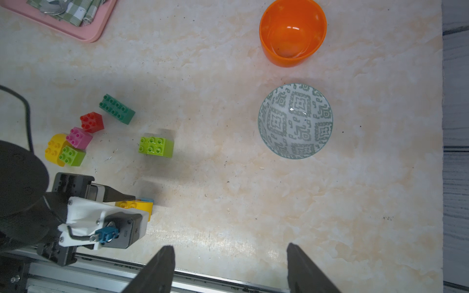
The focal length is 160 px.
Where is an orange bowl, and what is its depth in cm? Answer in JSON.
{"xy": [292, 33], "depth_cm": 30.5}
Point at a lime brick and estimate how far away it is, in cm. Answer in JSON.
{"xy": [155, 147], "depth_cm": 30.8}
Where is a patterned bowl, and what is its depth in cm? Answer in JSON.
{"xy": [295, 121], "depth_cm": 29.8}
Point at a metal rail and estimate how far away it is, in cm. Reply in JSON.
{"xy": [203, 278], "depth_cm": 31.4}
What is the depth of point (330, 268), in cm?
28.8
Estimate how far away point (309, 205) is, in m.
0.299
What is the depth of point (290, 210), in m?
0.302
